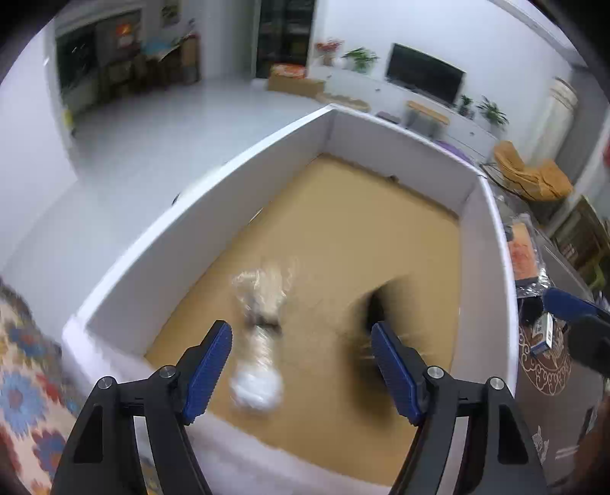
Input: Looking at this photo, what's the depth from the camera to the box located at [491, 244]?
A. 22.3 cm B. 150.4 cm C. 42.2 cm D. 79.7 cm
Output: A.
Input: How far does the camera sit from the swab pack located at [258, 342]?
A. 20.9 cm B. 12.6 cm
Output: A.
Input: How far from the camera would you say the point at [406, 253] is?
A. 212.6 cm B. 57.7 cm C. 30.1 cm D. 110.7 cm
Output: C.
